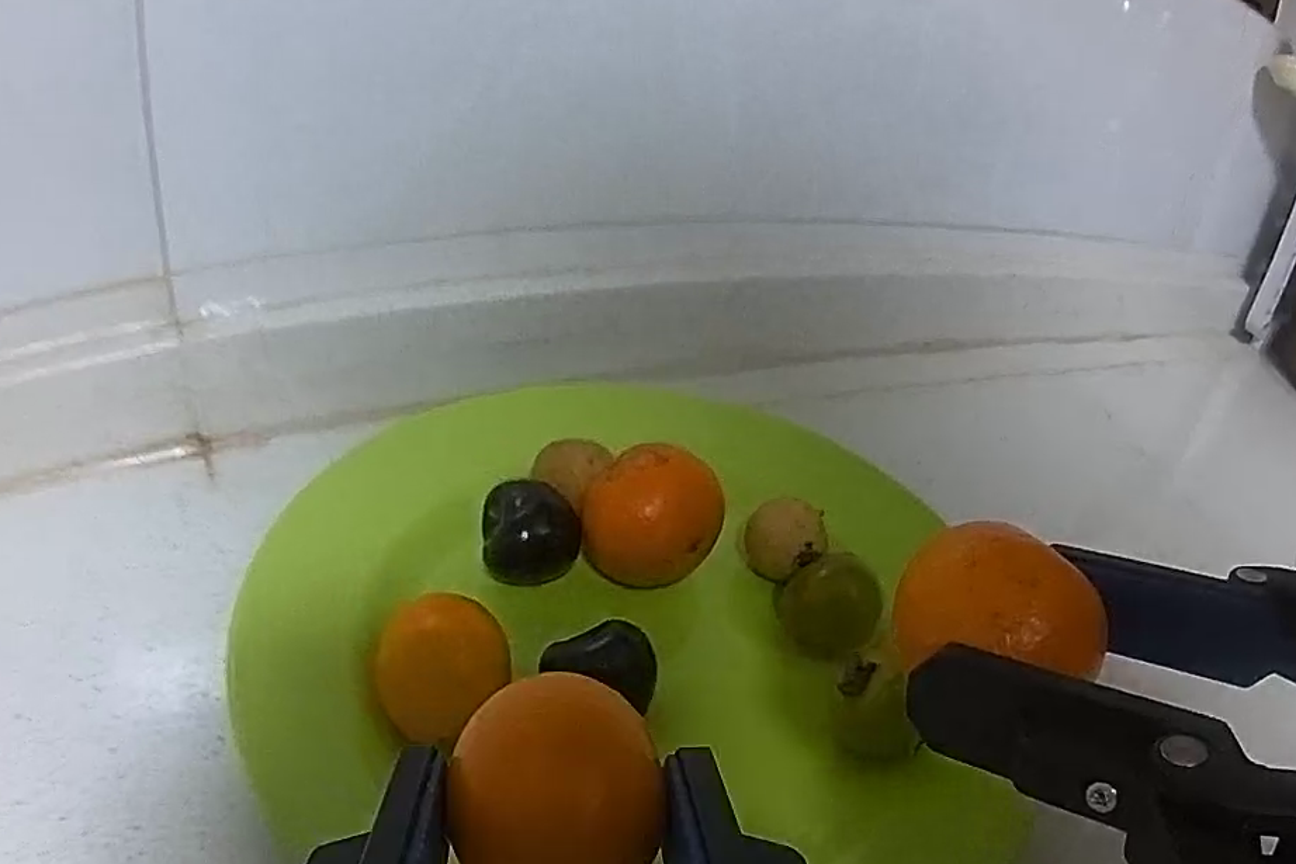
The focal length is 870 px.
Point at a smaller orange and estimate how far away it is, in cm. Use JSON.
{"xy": [442, 653], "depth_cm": 19.5}
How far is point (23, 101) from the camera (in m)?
0.201
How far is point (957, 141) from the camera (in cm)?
33.5
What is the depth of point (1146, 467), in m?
0.346
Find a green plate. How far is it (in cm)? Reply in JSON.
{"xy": [911, 843], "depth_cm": 18.5}
